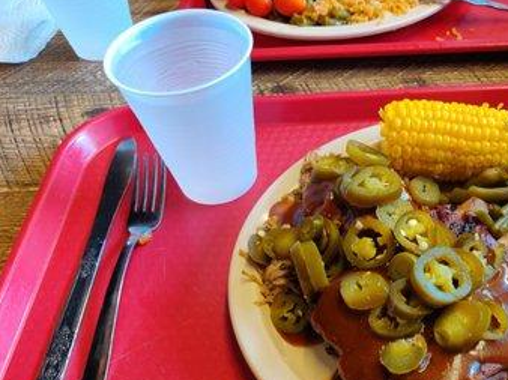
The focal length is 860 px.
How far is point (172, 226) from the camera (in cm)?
56.8
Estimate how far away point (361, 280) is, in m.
0.457
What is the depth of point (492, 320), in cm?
44.8
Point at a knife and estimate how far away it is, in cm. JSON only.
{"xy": [86, 274], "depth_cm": 53.3}
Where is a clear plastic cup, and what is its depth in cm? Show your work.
Pixel: (193, 98)
Edge pixels: (161, 15), (232, 200)
Size in pixels = √((232 − 161)² + (200 − 15)²) = 198 px
Real size ≈ 12.2 cm
Depth = focal length × real size / size in pixels = 860 × 12.2 / 198 = 53.0 cm
